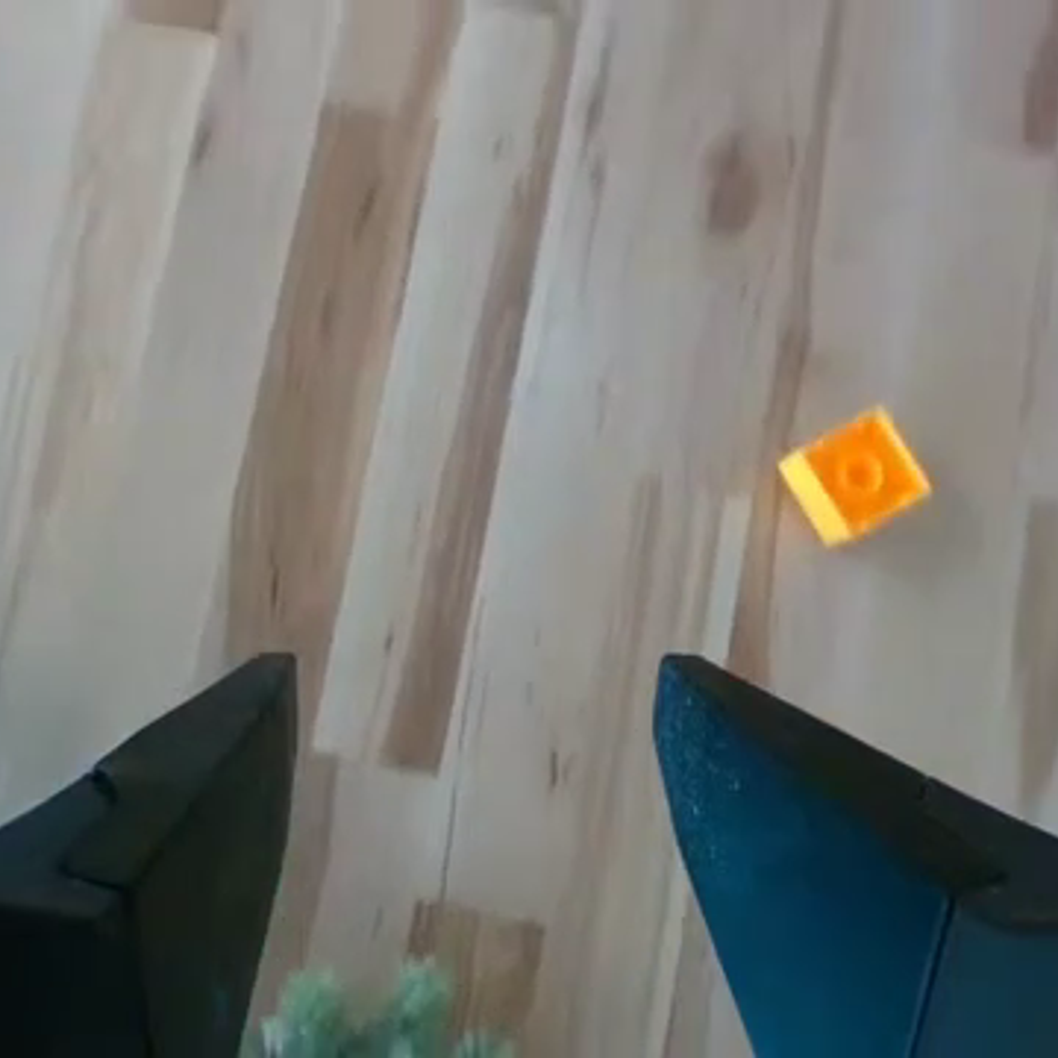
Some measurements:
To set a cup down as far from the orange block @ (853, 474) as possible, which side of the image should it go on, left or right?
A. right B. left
B. left

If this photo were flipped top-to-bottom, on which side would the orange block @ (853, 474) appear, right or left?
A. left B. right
B. right

